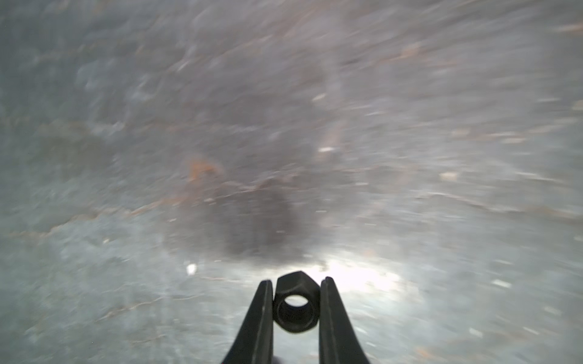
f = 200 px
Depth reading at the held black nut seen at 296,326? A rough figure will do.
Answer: 3 in
